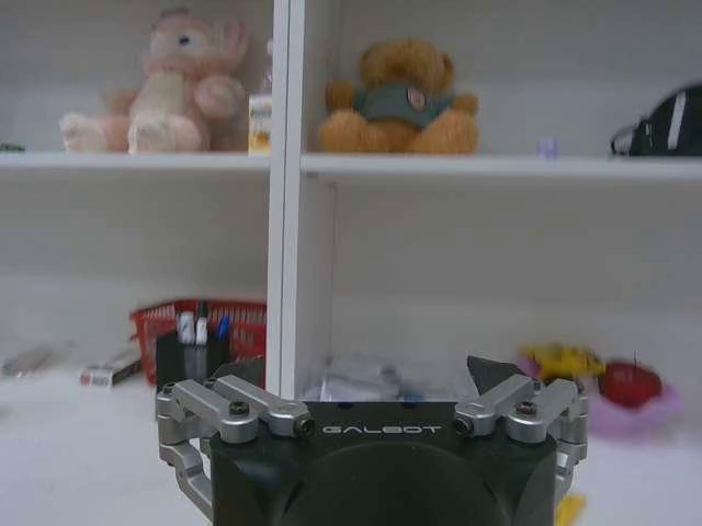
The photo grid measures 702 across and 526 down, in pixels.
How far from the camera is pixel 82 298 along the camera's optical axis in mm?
858

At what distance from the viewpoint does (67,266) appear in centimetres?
85.7

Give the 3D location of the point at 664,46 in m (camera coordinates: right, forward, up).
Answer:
(0.493, 0.657, 0.342)

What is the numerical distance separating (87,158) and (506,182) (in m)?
0.554

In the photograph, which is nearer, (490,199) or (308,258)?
(308,258)

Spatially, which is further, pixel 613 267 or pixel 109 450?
pixel 613 267

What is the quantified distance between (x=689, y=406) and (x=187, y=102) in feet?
2.967

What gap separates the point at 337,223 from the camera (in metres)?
0.764

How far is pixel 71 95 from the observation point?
32.36 inches

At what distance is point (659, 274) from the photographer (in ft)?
2.248

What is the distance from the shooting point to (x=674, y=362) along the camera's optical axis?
0.695m

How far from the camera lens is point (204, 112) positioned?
65.5 cm

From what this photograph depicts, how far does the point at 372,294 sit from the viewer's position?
768 mm

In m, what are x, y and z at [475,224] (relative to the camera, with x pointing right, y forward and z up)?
(0.220, 0.725, 0.073)

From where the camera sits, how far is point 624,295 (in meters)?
0.697

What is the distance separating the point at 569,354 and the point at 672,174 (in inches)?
11.56

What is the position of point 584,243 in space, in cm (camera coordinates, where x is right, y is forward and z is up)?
(39.2, 70.0, 3.8)

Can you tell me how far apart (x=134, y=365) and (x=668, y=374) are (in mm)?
887

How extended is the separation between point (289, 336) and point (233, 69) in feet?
1.480

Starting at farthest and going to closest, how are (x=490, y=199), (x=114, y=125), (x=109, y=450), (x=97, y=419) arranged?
(x=490, y=199) → (x=114, y=125) → (x=97, y=419) → (x=109, y=450)

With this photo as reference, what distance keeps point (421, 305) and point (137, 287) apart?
0.547 meters

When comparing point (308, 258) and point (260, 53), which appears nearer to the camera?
point (308, 258)

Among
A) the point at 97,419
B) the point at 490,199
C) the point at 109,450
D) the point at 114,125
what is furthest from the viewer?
the point at 490,199
